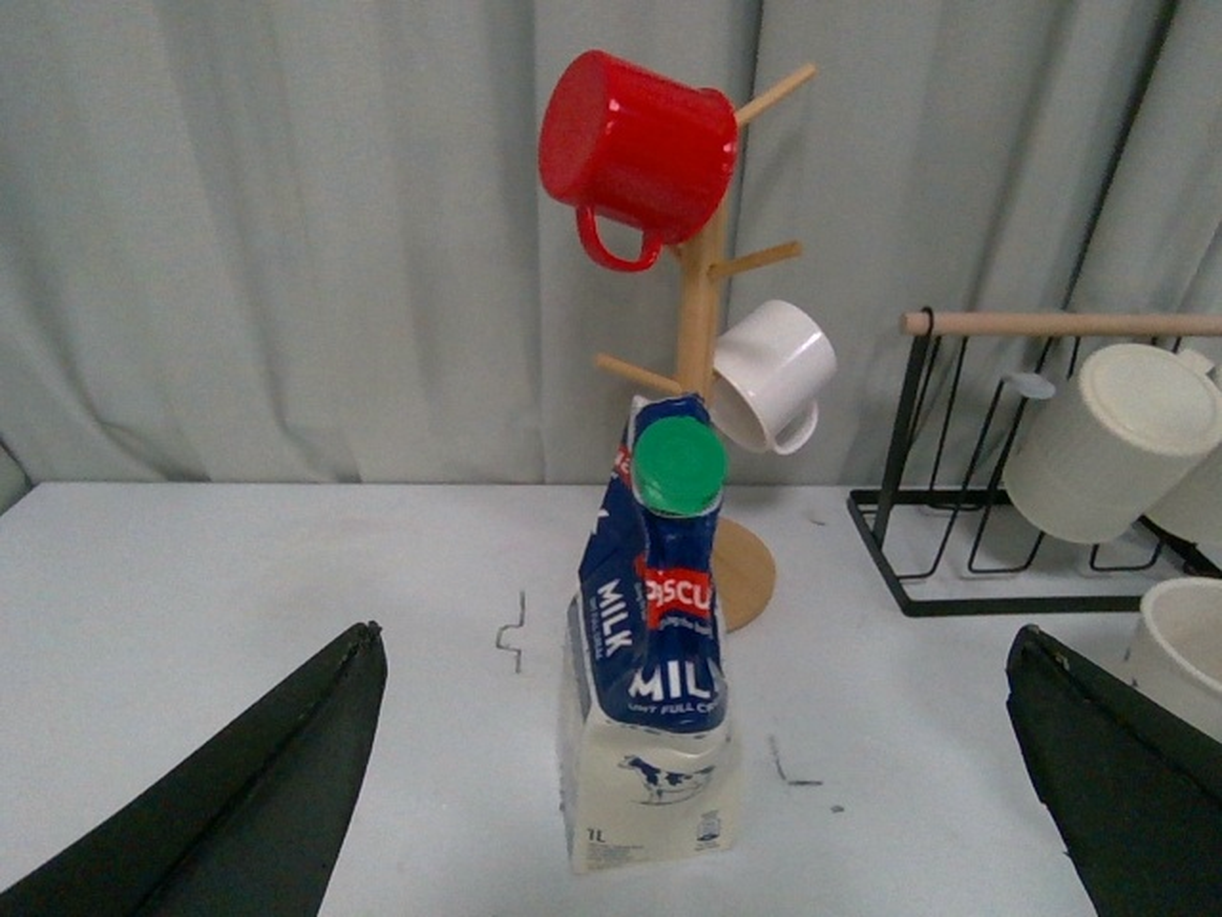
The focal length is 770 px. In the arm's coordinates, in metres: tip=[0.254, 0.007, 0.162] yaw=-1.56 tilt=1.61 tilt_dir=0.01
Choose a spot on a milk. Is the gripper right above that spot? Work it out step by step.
Milk: at (650, 669)
Spot straight below the gripper: below the image
Gap right in the image ≈ 0.009 m
Gap up in the image ≈ 0.117 m
Image right, in the arm's axes = (cos(yaw), sin(yaw)) = (cos(-1.56), sin(-1.56)) = (0.011, -1.000)
Image up, in the arm's axes = (-sin(yaw), cos(yaw)) = (1.000, 0.011)
Move = gap right × image right + gap up × image up = 0.009 × (0.011, -1.000) + 0.117 × (1.000, 0.011) = (0.117, -0.008) m
New position = tip + move = (0.254, 0.007) + (0.117, -0.008) = (0.371, -0.001) m
Length of the move = √(0.117² + (-0.008)²) = 0.117 m
Lined up (within 0.02 m)? 0.117 ≥ 0.02, so no
